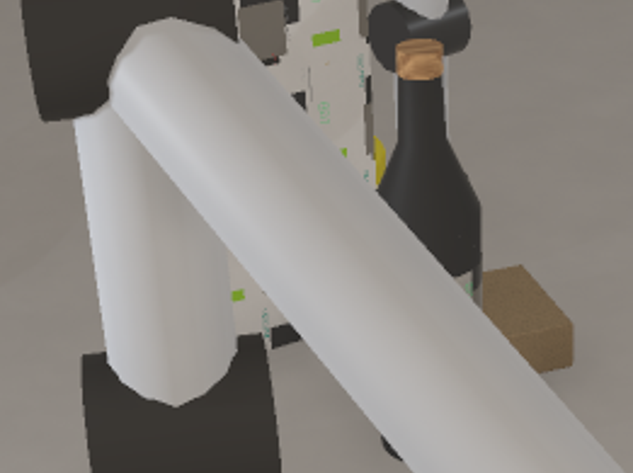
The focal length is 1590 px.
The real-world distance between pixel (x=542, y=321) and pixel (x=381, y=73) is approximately 0.65 m.
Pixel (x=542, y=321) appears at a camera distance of 1.22 m.
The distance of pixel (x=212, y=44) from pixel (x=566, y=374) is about 0.57 m.
